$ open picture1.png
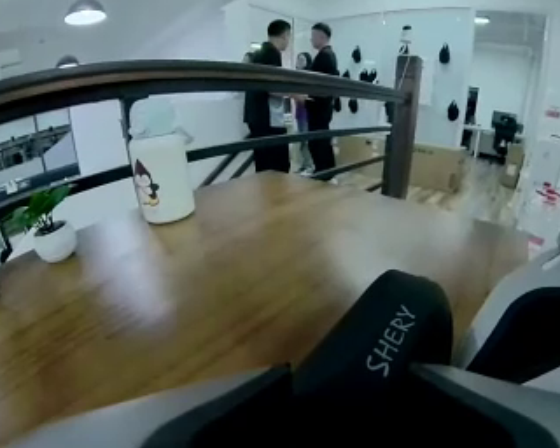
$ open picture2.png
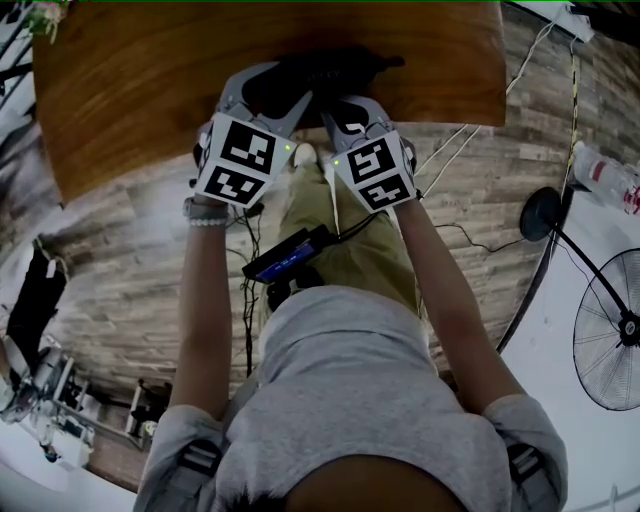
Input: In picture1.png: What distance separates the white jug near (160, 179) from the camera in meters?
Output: 0.378
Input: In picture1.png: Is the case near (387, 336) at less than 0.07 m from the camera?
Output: No
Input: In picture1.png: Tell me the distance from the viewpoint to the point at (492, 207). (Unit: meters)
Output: 2.156
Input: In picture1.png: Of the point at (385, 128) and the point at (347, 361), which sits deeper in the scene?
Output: point at (385, 128)
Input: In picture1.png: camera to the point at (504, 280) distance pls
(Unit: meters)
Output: 0.119
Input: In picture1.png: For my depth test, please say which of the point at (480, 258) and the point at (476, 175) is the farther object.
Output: point at (476, 175)
